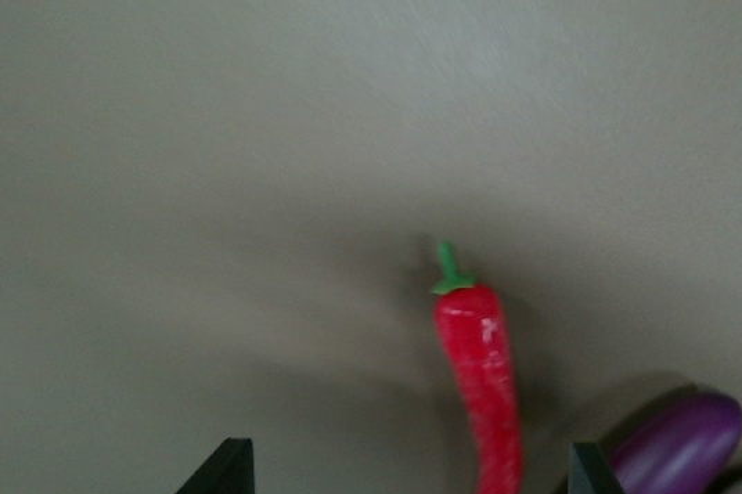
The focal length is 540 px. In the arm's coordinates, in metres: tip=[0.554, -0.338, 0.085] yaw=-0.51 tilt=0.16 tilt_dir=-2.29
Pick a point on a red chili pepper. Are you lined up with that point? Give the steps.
Red chili pepper: at (468, 316)
Spot straight below the gripper: (432, 331)
Gap right in the picture ≈ 0.018 m
Gap up in the picture ≈ 0.016 m
Picture right, in the arm's axes = (cos(yaw), sin(yaw)) = (cos(-0.51), sin(-0.51)) = (0.873, -0.488)
Picture up, in the arm's axes = (-sin(yaw), cos(yaw)) = (0.488, 0.873)
Move = gap right × picture right + gap up × picture up = 0.018 × (0.873, -0.488) + 0.016 × (0.488, 0.873) = (0.024, 0.005) m
New position = tip + move = (0.554, -0.338) + (0.024, 0.005) = (0.578, -0.333) m
Length of the move = √(0.024² + 0.005²) = 0.025 m
Lined up (within 0.02 m)? 0.025 ≥ 0.02, so no
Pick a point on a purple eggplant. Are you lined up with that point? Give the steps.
Purple eggplant: at (679, 451)
Spot straight below the gripper: (432, 331)
Gap right in the picture ≈ 0.108 m
Gap up in the picture ≈ -0.043 m
Picture right, in the arm's axes = (cos(yaw), sin(yaw)) = (cos(-0.51), sin(-0.51)) = (0.873, -0.488)
Picture up, in the arm's axes = (-sin(yaw), cos(yaw)) = (0.488, 0.873)
Move = gap right × picture right + gap up × picture up = 0.108 × (0.873, -0.488) + (-0.043) × (0.488, 0.873) = (0.073, -0.090) m
New position = tip + move = (0.554, -0.338) + (0.073, -0.090) = (0.627, -0.428) m
Length of the move = √(0.073² + (-0.090)²) = 0.116 m
Lined up (within 0.02 m)? 0.116 ≥ 0.02, so no
